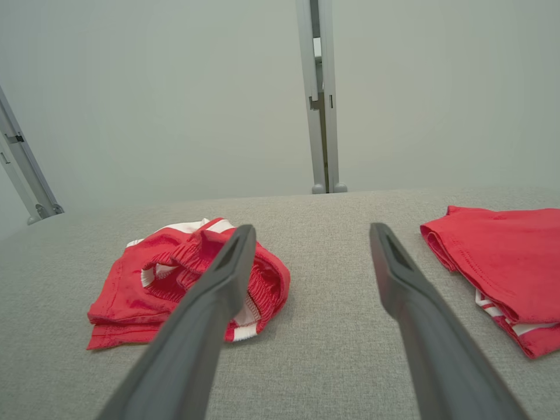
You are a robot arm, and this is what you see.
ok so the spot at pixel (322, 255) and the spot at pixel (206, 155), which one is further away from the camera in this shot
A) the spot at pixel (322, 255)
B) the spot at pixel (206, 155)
B
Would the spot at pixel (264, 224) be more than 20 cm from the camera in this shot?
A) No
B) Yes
B
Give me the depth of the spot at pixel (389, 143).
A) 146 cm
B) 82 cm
B
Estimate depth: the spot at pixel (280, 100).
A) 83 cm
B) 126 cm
A
